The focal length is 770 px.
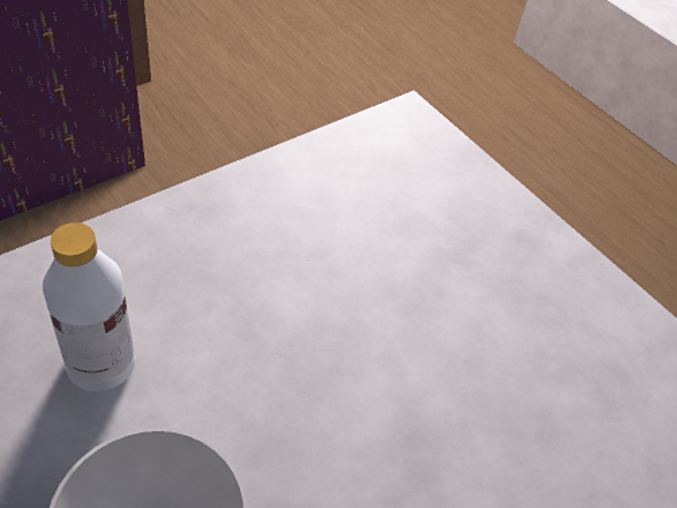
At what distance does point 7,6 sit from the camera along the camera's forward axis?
58.48 inches

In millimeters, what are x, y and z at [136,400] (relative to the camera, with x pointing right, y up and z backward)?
(-167, -121, -638)

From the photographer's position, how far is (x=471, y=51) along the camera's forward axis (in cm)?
251.3

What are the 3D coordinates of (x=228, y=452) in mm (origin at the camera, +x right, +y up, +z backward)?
(-88, -158, -618)

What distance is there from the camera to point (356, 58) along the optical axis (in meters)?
2.421

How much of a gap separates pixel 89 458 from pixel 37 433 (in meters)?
0.083

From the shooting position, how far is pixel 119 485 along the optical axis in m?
0.577

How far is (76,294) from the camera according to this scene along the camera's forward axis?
549 mm

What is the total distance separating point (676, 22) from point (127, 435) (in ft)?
6.870

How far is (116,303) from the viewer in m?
0.575

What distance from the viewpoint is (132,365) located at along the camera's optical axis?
2.141 ft

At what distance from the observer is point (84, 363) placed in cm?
60.6

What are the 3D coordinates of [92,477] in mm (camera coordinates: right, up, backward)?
(-179, -163, -562)

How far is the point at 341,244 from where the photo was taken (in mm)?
773
